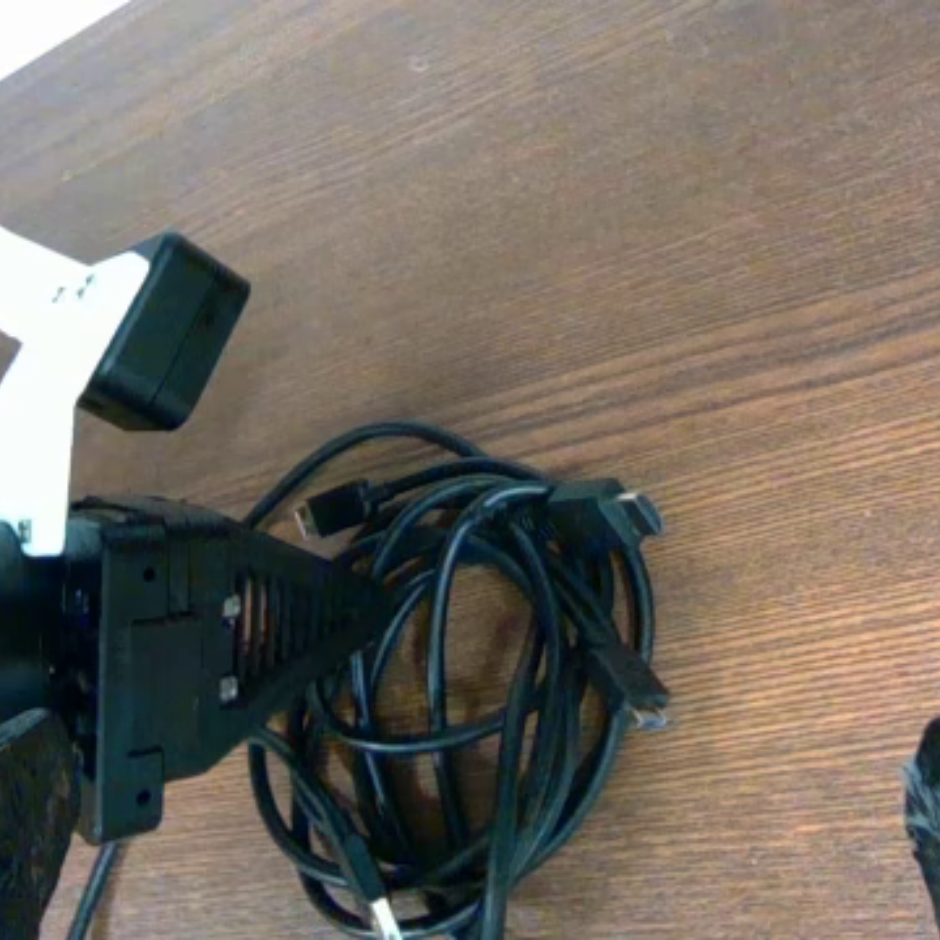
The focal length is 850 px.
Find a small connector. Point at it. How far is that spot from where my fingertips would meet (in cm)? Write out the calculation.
Where the fingertips would meet: at (489, 777), depth ≈ 9.5 cm
Small connector: at (607, 518), depth ≈ 23.7 cm
Ahead = object depth - fingertip depth = 23.7 - 9.5 = 14.2 cm
Right of the fingertips ≈ 3.2 cm
Down from the fingertips ≈ -2.0 cm
Distance = √(ahead² + right² + down²) = √(14.2² + 3.2² + (-2.0)²) = 14.7 cm
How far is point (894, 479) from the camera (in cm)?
23.3
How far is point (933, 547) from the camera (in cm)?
22.2
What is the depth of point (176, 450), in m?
0.366
